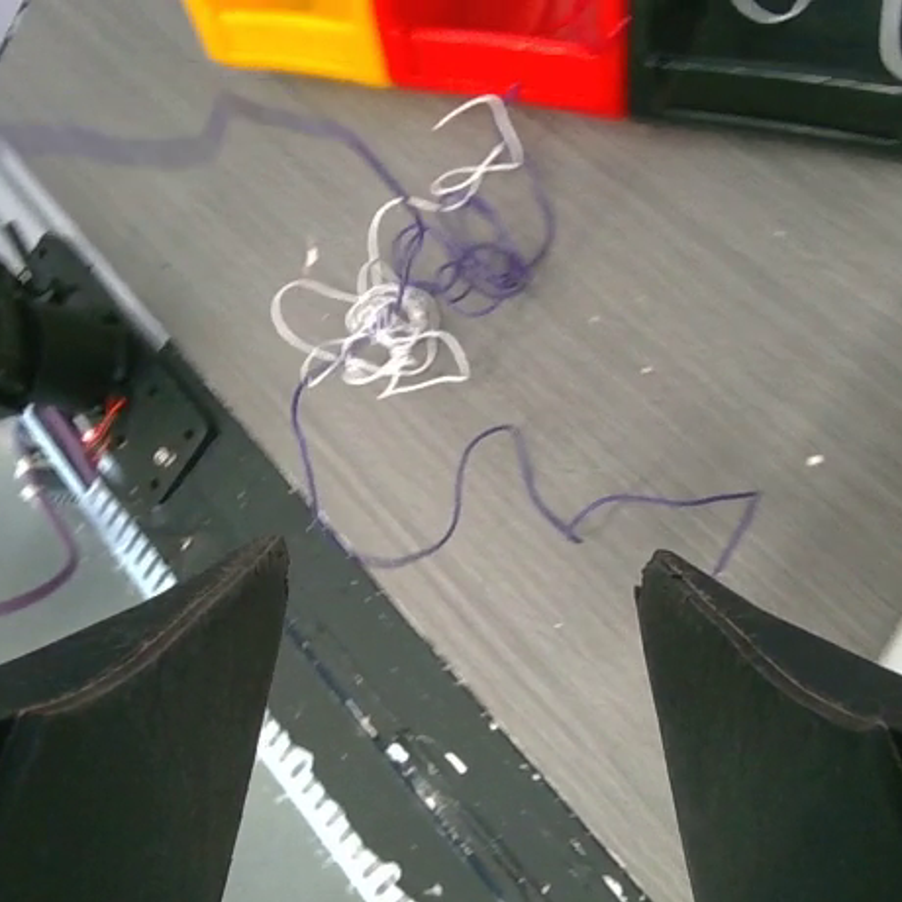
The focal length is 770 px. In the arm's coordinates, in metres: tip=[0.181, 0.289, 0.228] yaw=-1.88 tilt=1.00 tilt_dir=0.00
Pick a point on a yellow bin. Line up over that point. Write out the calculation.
Yellow bin: at (310, 38)
Going straight down, the gripper lands at: (674, 535)
Gap right in the image ≈ -0.160 m
Gap up in the image ≈ 0.240 m
Image right, in the arm's axes = (cos(yaw), sin(yaw)) = (cos(-1.88), sin(-1.88)) = (-0.304, -0.953)
Image up, in the arm's axes = (-sin(yaw), cos(yaw)) = (0.953, -0.304)
Move = gap right × image right + gap up × image up = -0.160 × (-0.304, -0.953) + 0.240 × (0.953, -0.304) = (0.277, 0.080) m
Target = tip + move = (0.181, 0.289) + (0.277, 0.080) = (0.458, 0.369) m
Distance to move = √(0.277² + 0.080²) = 0.288 m
Lined up before moving (within 0.02 m)? 0.288 ≥ 0.02, so no
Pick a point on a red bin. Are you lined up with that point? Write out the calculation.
Red bin: at (555, 50)
Going straight down, the gripper lands at: (674, 535)
Gap right in the image ≈ -0.034 m
Gap up in the image ≈ 0.198 m
Image right, in the arm's axes = (cos(yaw), sin(yaw)) = (cos(-1.88), sin(-1.88)) = (-0.304, -0.953)
Image up, in the arm's axes = (-sin(yaw), cos(yaw)) = (0.953, -0.304)
Move = gap right × image right + gap up × image up = -0.034 × (-0.304, -0.953) + 0.198 × (0.953, -0.304) = (0.199, -0.028) m
Target = tip + move = (0.181, 0.289) + (0.199, -0.028) = (0.380, 0.261) m
Distance to move = √(0.199² + (-0.028)²) = 0.201 m
Lined up (within 0.02 m)? 0.201 ≥ 0.02, so no
